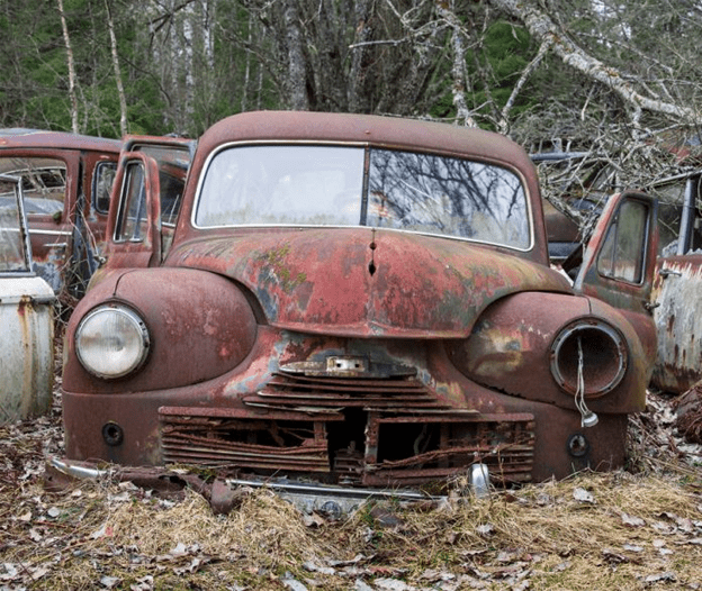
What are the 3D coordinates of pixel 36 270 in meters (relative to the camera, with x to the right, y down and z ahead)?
(-2.89, -0.23, 9.52)

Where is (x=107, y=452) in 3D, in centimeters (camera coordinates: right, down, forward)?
(-97, 62, 412)

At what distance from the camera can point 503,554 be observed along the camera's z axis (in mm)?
3615

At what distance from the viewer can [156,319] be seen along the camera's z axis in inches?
159

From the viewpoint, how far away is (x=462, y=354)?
4.22 meters

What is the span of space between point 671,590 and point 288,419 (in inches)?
58.2

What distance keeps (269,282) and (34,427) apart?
7.29ft

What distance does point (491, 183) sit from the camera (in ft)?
17.8

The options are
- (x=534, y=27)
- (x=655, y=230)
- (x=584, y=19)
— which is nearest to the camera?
(x=655, y=230)

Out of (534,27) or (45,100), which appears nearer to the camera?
(534,27)

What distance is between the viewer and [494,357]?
4.23 meters

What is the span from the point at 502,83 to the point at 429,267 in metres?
12.9

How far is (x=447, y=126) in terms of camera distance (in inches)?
226

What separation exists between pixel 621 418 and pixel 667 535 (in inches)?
25.0

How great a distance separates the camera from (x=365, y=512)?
3.79 meters

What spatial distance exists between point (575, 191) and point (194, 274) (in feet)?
16.8

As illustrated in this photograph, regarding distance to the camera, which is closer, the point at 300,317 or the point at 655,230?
the point at 300,317

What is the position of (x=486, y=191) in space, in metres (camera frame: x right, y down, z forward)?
(0.70, -0.54, 5.38)

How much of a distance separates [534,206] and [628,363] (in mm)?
1516

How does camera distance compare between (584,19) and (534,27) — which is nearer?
(534,27)

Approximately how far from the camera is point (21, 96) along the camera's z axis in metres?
18.3

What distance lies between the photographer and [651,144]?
8.47 metres

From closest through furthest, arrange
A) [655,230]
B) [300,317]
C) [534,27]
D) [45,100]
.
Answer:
[300,317] → [655,230] → [534,27] → [45,100]
